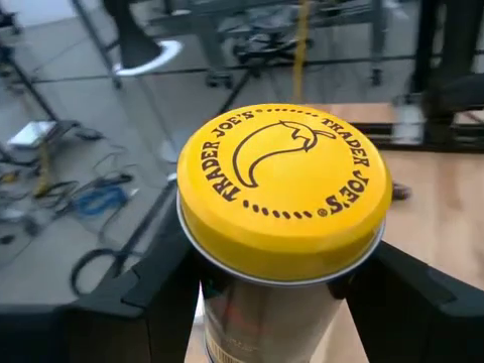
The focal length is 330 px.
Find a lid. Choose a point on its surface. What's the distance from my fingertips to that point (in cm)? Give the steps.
Where the fingertips would meet: pixel (273, 242), depth: about 11.0 cm
Lid: pixel (284, 179), depth: about 6.8 cm
Ahead = object depth - fingertip depth = 6.8 - 11.0 = -4.2 cm
Right of the fingertips: about -0.2 cm
Down from the fingertips: about -2.0 cm
Distance = sqrt(ahead^2 + right^2 + down^2) = sqrt((-4.2)^2 + (-0.2)^2 + (-2.0)^2) = 4.7 cm
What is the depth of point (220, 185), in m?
0.068
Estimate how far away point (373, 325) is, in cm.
8.1
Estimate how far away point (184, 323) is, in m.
0.079
